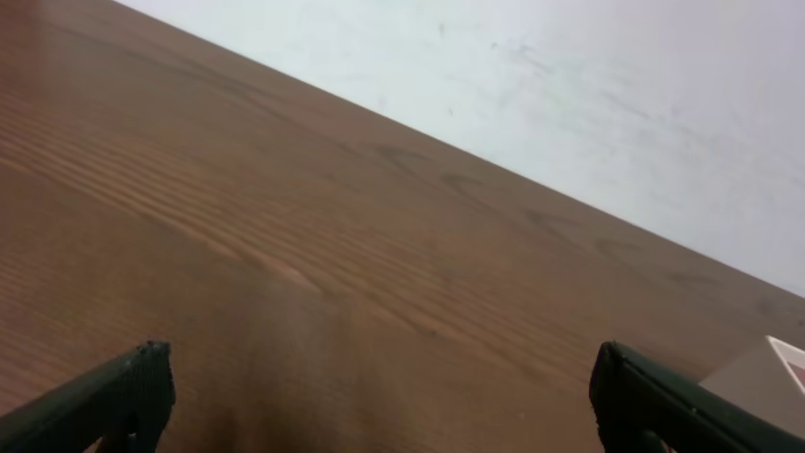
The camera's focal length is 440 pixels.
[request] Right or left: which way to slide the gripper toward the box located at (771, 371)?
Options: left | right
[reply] right
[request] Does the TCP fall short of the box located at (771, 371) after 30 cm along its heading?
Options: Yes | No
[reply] No
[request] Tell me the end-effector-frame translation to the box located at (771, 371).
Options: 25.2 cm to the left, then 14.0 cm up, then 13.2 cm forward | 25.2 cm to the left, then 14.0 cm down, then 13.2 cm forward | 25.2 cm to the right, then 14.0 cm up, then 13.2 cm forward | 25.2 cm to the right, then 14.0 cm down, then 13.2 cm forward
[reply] 25.2 cm to the right, then 14.0 cm down, then 13.2 cm forward
